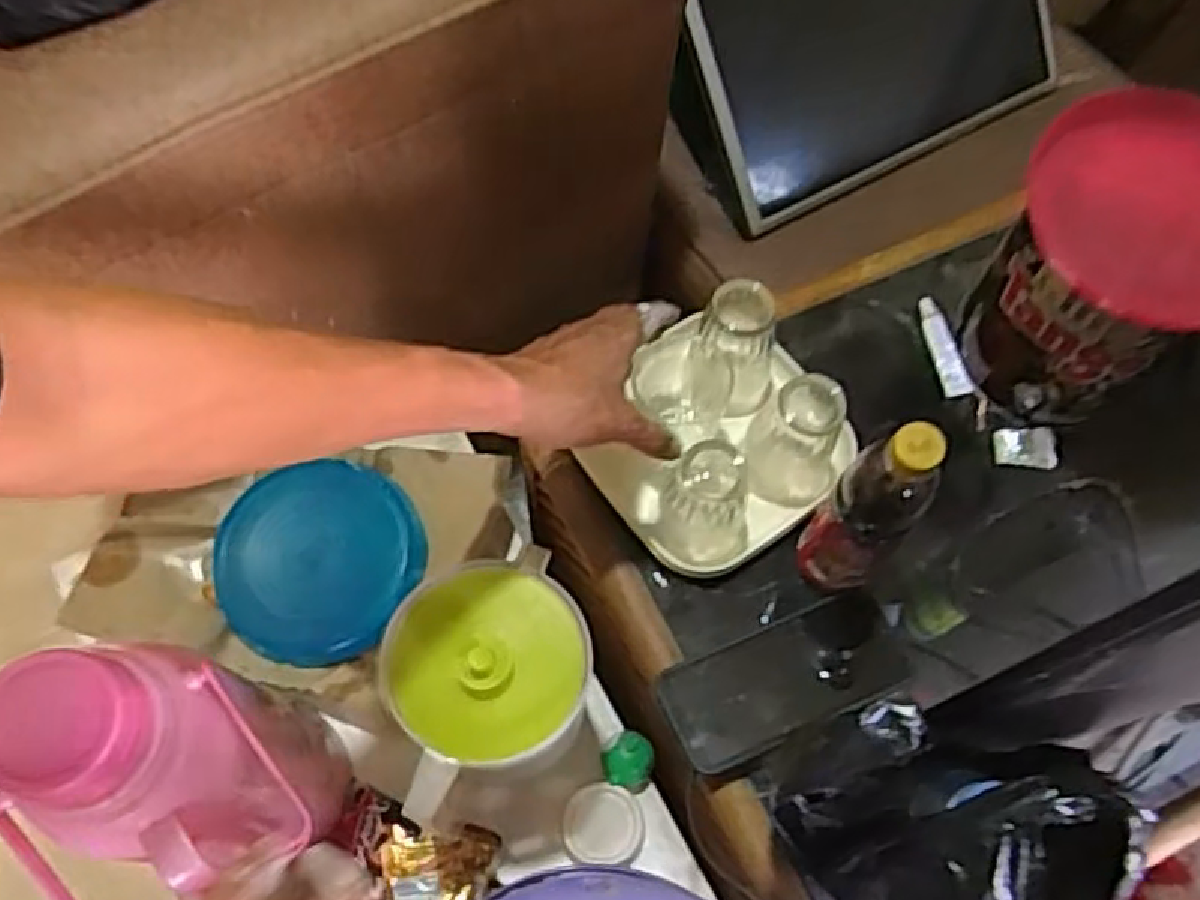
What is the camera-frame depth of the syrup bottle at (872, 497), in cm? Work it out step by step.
Opposite edges: (939, 427), (810, 584)
True span across the view ≈ 13.1 cm
Span in the image = √((939 − 810)² + (584 − 427)²) = 203 px
Focal length ≈ 980 px
Depth = focal length × true span / span in the image = 980 × 13.1 / 203 = 63.2 cm
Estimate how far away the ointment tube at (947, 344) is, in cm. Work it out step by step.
Opposite edges: (920, 300), (964, 399)
True span across the view ≈ 8.8 cm
Span in the image = √((964 − 920)² + (399 − 300)²) = 108 px
Depth = focal length × true span / span in the image = 980 × 8.8 / 108 = 79.9 cm
